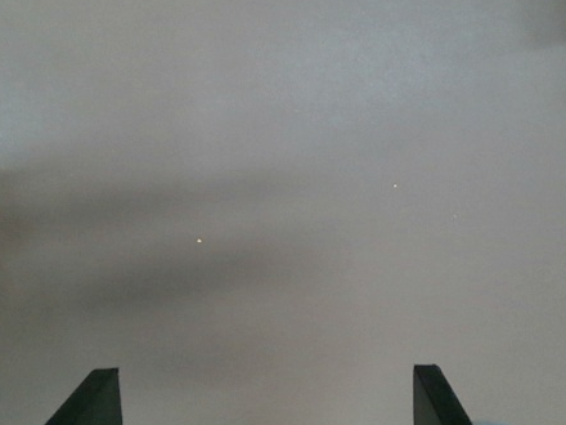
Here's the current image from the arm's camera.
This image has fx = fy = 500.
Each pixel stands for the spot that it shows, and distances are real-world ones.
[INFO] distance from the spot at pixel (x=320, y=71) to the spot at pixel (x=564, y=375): 488 millimeters.
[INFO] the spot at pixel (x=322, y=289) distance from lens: 616 millimeters.
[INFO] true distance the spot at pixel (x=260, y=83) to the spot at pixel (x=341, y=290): 267 millimeters.
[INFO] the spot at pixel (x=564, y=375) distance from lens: 624 millimeters.
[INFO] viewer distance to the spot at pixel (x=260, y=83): 570 millimeters.
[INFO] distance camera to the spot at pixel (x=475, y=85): 559 millimeters.
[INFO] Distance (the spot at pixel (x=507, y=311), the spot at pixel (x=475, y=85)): 279 millimeters.
